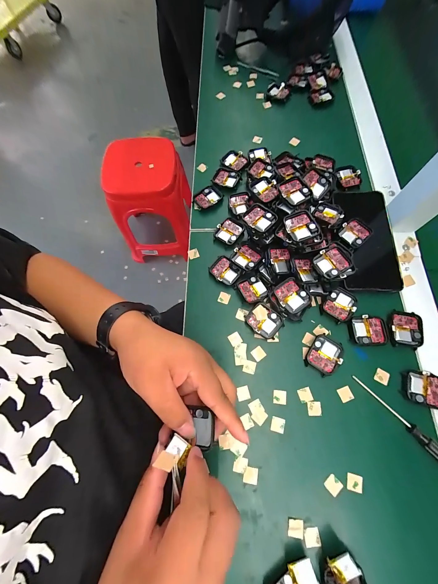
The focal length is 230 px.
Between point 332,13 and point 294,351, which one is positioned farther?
point 332,13

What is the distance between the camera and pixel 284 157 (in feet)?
1.269

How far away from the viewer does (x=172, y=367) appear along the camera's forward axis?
21.5 cm

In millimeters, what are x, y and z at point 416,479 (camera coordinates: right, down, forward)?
(212, 202, 245)

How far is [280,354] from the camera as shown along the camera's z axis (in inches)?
11.69

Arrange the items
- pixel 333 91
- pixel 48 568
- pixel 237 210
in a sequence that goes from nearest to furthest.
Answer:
pixel 48 568 < pixel 237 210 < pixel 333 91

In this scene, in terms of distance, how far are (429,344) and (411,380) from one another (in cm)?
5.2

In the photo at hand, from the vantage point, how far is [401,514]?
9.29 inches

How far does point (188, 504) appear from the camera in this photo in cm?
16.2

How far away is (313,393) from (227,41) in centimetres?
69.7

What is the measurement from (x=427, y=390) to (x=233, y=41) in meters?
0.730

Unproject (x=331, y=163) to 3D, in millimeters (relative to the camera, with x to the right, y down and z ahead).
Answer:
(188, -214, 380)

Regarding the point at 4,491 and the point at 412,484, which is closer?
the point at 4,491

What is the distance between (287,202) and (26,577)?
43.0 cm

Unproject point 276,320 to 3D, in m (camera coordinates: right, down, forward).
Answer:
(0.076, 0.038, 0.304)

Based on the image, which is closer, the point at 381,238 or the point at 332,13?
the point at 381,238

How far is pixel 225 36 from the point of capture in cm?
47.1

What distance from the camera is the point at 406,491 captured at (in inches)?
9.55

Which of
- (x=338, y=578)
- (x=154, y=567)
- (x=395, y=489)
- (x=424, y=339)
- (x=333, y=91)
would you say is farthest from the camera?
(x=333, y=91)

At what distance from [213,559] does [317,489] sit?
0.151 m

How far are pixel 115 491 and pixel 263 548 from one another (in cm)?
16.2

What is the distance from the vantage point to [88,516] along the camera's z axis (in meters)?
0.200

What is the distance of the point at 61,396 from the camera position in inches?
8.22
